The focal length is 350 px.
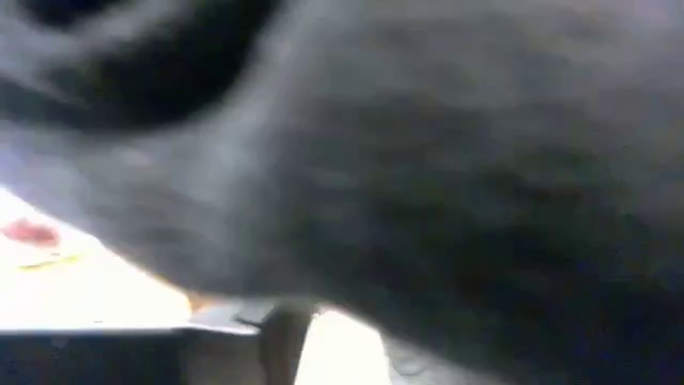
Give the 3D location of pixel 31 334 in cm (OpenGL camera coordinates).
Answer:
(-3.2, -1.4, -3.5)

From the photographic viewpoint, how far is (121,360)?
0.116 ft

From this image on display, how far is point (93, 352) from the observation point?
0.035 m

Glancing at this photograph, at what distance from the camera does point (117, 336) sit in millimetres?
35

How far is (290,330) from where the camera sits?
0.075 meters

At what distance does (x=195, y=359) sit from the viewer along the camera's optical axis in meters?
0.037

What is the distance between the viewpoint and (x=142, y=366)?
0.036m

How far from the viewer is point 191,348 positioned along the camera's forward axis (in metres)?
0.037

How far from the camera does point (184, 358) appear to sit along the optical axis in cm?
3.6
